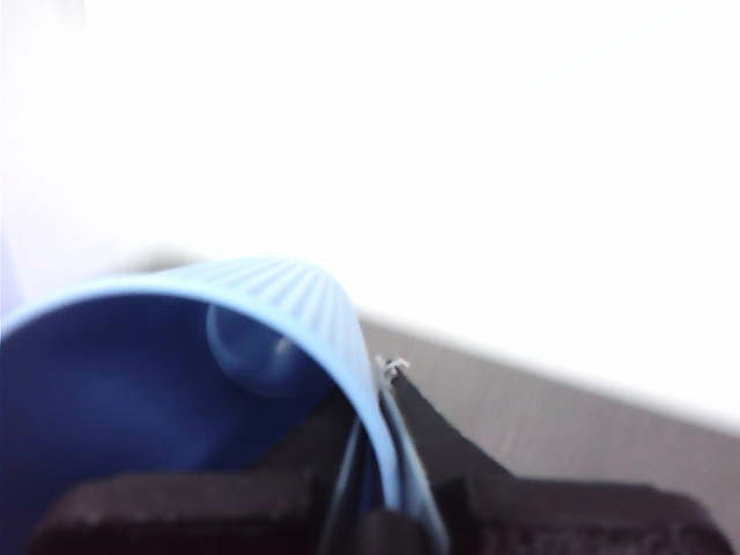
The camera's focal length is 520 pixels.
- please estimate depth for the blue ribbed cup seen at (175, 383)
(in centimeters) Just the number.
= 17.9
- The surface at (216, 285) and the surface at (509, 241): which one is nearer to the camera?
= surface at (216, 285)
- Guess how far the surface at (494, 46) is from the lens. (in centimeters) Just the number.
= 69.6
